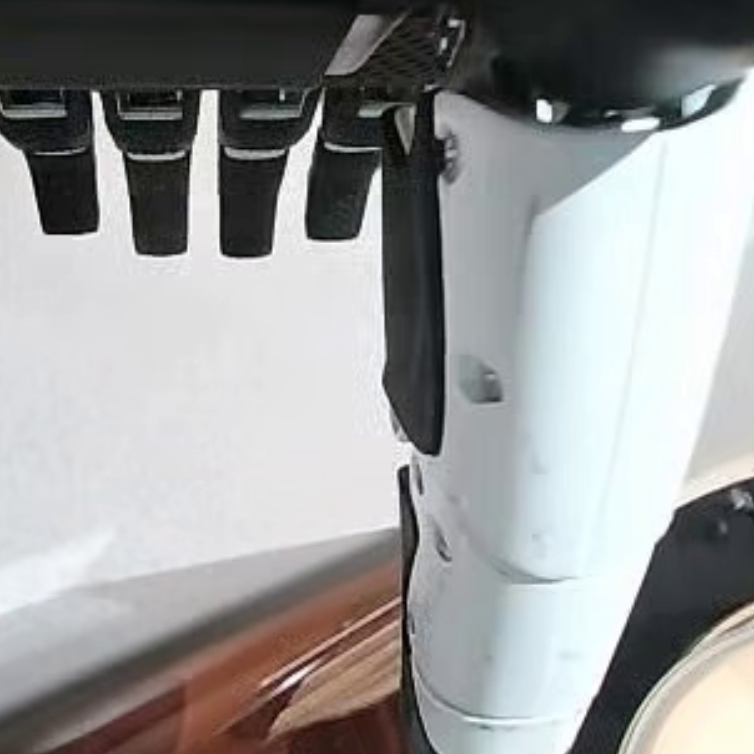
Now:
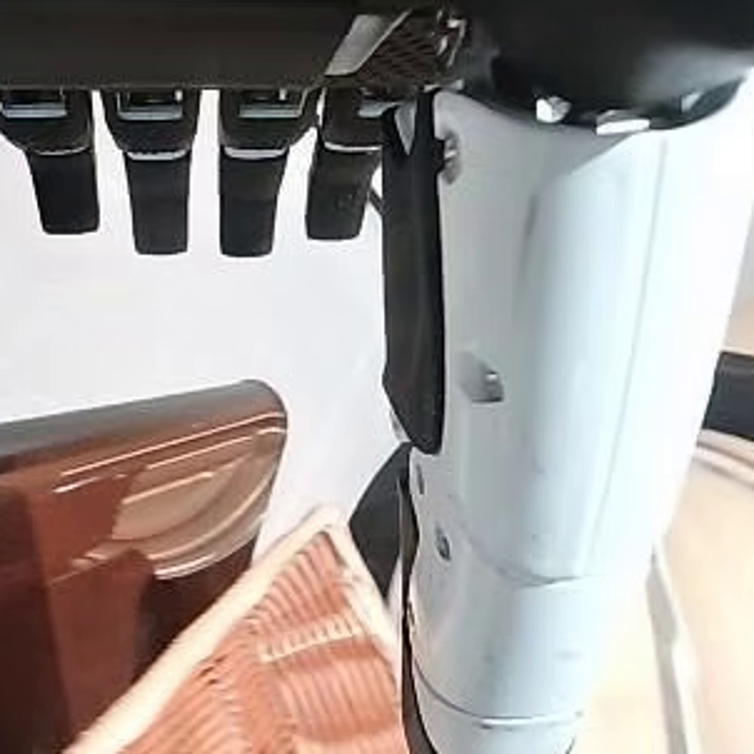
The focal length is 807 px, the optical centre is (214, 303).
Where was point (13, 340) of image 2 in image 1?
[146, 415]
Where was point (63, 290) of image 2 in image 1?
[195, 354]
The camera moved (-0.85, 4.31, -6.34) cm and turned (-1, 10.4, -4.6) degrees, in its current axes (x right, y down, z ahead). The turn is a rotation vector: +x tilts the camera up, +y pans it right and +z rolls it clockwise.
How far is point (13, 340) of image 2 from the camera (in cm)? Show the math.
In image 1: (146, 415)
Lens distortion: small
Without the rotation = (146, 415) rotated by (1, -10.4, 4.6) degrees = (-14, 392)
Shift in y = 392 - 340 = 52 px
Pixels from centre = 392 - 303 = 89 px
Depth = (focal length * move down - pixels from centre * move ahead) / shift = (807 * 4.31 - 89 * (-6.34)) / 52 = (3478.17 - (-564.26)) / 52 = 4042.43 / 52 = 77.7 cm
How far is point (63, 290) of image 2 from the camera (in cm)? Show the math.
In image 1: (195, 354)
Lens distortion: small
Without the rotation = (195, 354) rotated by (1, -10.4, 4.6) degrees = (43, 333)
Shift in y = 333 - 290 = 43 px
Pixels from centre = 333 - 303 = 30 px
Depth = (focal length * move down - pixels from centre * move ahead) / shift = (807 * 4.31 - 30 * (-6.34)) / 43 = (3478.17 - (-190.2)) / 43 = 3668.37 / 43 = 85.3 cm
